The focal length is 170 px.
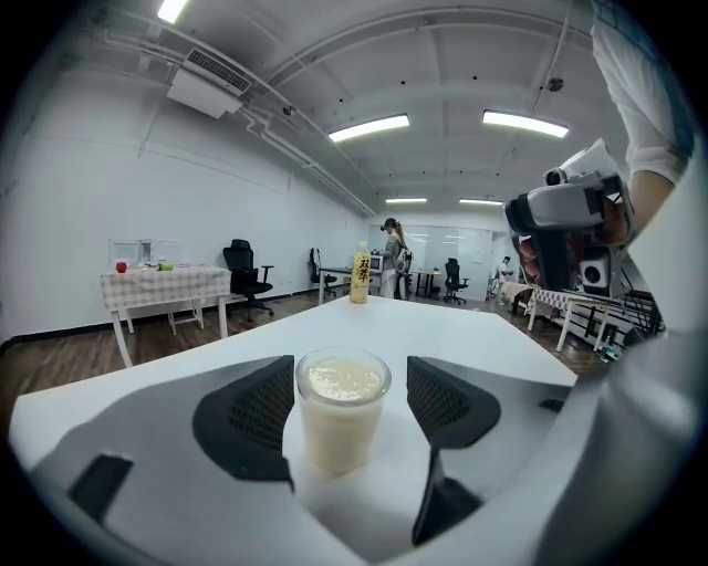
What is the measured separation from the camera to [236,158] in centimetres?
193.4

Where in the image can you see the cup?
(342, 416)

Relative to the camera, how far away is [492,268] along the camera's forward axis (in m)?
4.562

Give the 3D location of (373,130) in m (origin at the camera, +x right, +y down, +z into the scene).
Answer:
(0.273, -2.128, 1.886)

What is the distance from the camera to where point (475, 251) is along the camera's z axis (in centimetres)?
466.2

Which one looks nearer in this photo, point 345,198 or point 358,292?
point 358,292

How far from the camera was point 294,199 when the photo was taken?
3.219m

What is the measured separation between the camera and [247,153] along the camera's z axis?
6.763 feet

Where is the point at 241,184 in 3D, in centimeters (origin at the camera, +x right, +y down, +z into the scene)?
(-179.2, -155.1, 215.1)

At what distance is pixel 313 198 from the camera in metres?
3.707

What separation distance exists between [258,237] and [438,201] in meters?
5.446

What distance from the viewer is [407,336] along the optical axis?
1.127ft

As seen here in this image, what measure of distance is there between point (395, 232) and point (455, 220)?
4008 millimetres

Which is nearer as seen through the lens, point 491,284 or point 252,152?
point 252,152

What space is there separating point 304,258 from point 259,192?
5.601 feet

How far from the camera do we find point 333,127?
2.629 metres

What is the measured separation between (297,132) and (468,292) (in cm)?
623.2

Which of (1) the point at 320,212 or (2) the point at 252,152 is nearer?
(2) the point at 252,152
